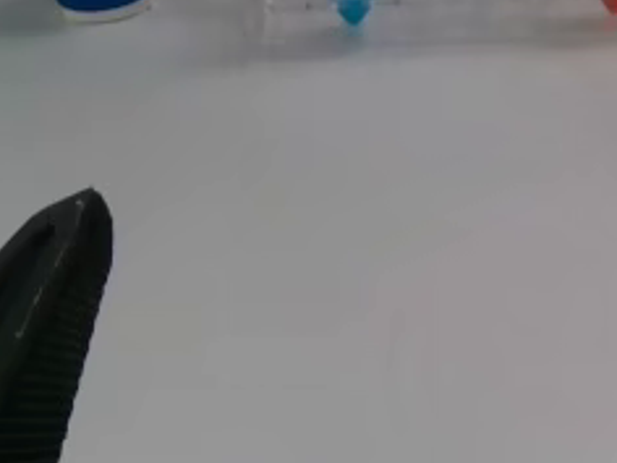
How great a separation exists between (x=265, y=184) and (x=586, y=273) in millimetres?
147

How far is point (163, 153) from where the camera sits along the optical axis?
412 mm

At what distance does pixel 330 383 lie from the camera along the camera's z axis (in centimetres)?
29.2

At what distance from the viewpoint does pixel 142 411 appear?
11.42 inches

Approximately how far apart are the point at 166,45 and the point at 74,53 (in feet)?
0.175

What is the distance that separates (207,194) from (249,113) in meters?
0.069

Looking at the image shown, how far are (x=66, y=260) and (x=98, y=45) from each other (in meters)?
0.431

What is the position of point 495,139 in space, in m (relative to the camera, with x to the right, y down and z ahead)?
(0.089, -0.043, 0.398)

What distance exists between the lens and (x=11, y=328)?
0.087m

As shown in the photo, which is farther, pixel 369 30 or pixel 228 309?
pixel 369 30

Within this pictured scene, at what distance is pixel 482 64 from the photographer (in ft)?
1.488

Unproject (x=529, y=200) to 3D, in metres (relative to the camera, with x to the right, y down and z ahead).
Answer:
(0.096, -0.013, 0.362)

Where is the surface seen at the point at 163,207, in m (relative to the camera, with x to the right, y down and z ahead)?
(-0.063, -0.010, 0.378)

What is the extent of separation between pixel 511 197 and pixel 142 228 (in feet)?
0.524

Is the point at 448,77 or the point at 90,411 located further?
the point at 448,77

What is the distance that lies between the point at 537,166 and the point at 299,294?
13.1 cm

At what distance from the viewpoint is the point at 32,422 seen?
8.6 cm

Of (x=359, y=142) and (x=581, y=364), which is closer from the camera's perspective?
(x=581, y=364)

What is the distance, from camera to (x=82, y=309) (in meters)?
0.102

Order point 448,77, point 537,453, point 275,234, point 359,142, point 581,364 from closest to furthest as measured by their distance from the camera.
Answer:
point 537,453 → point 581,364 → point 275,234 → point 359,142 → point 448,77

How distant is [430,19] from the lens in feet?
1.548

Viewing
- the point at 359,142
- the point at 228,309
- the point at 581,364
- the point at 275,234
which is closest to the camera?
the point at 581,364

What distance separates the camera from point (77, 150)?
42.0 centimetres
